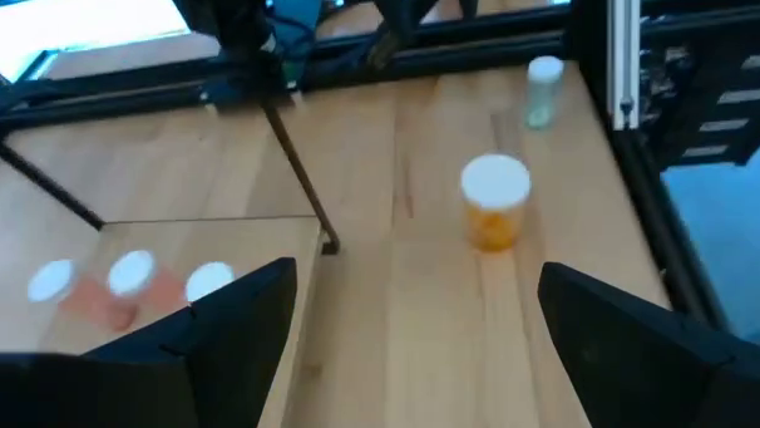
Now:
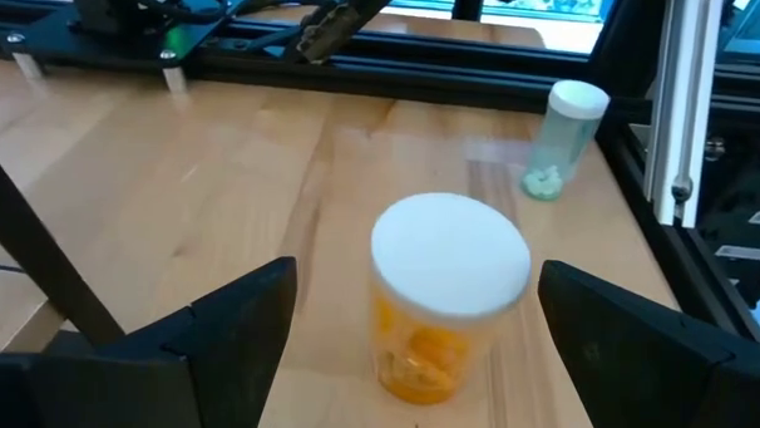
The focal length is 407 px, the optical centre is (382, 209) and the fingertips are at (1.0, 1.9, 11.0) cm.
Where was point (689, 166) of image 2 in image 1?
[630, 88]
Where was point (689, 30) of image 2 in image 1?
[619, 2]
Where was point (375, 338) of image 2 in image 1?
[468, 224]
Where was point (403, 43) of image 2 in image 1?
[435, 30]
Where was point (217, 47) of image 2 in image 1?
[317, 70]
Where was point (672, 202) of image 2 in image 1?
[622, 114]
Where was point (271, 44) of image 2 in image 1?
[349, 59]
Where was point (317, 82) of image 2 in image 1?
[384, 76]
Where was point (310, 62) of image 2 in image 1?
[378, 67]
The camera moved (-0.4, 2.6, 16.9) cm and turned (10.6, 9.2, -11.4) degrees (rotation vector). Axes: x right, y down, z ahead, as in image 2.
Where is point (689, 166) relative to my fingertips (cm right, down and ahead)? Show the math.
In image 1: (630, 88)
Lens distortion: small
With the camera's turn undone = (630, 88) rotated by (-10.6, -9.2, 11.4) degrees = (553, 212)
Parallax in x = 553 − 689 = -136 px
Pixels from centre = 553 − 382 = 171 px
Depth = (focal length × move right − pixels from centre × move ahead) ÷ parallax = (407 × (-0.4) − 171 × 16.9) ÷ (-136) = (-162.8 − 2889.9) ÷ (-136) = -3052.7 ÷ (-136) = 22.4 cm
Right of the camera ≈ 17.1 cm
Down from the camera ≈ -2.4 cm
Offset = (right, down, depth) − fingertips = (17.1, -2.4, 22.4) − (1.0, 1.9, 11.0) = (16.1, -4.3, 11.4) cm
Between the fingers? no
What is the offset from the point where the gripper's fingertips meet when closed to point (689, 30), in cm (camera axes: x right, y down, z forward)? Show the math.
In image 1: (619, 2)
Lens distortion: small
With the camera's turn undone = (619, 2) rotated by (-10.6, -9.2, 11.4) degrees = (551, 138)
Parallax in x = 551 − 689 = -138 px
Pixels from centre = 551 − 382 = 169 px
Depth = (focal length × move right − pixels from centre × move ahead) ÷ parallax = (407 × (-0.4) − 169 × 16.9) ÷ (-138) = (-162.8 − 2856.1) ÷ (-138) = -3018.9 ÷ (-138) = 21.9 cm
Right of the camera ≈ 16.7 cm
Down from the camera ≈ -9.7 cm
Offset = (right, down, depth) − fingertips = (16.7, -9.7, 21.9) − (1.0, 1.9, 11.0) = (15.7, -11.6, 10.9) cm
Between the fingers? no
